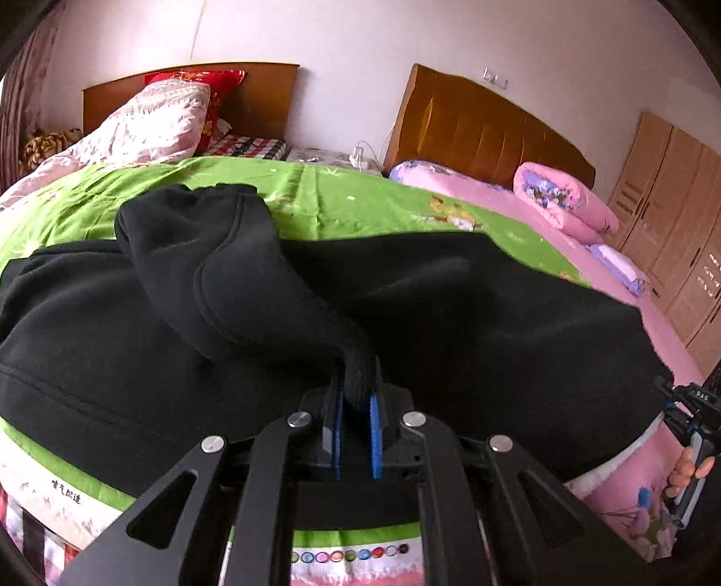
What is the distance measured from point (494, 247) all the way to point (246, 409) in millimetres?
315

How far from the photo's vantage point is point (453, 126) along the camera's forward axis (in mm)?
1288

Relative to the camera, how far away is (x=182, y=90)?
2.576ft

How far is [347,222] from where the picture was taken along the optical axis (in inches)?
12.55

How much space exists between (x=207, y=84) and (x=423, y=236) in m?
1.27

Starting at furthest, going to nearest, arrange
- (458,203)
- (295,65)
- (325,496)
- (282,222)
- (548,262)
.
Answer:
(295,65) > (458,203) > (548,262) > (282,222) > (325,496)

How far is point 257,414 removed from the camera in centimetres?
12.4

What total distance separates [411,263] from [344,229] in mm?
91

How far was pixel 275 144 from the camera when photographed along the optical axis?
123.6 cm

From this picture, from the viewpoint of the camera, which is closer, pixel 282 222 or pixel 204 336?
pixel 204 336

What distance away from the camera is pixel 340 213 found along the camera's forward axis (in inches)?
13.17

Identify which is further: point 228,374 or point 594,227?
point 594,227

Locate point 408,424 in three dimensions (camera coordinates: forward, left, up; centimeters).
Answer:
(7.6, -1.4, -3.9)

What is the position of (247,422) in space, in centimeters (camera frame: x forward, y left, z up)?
(12.0, 5.6, -6.4)

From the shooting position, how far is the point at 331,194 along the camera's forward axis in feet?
1.25

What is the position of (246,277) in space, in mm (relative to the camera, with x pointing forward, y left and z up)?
(127, 55, 7)

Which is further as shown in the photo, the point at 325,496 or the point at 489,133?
the point at 489,133

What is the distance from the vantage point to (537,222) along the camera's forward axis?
1.09 metres

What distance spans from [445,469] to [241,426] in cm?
10.2

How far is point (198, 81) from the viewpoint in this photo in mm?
871

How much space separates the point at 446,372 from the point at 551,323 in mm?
142

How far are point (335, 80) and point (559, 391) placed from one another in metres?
1.62

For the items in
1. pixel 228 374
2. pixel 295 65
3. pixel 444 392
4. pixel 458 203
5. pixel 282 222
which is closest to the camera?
pixel 228 374
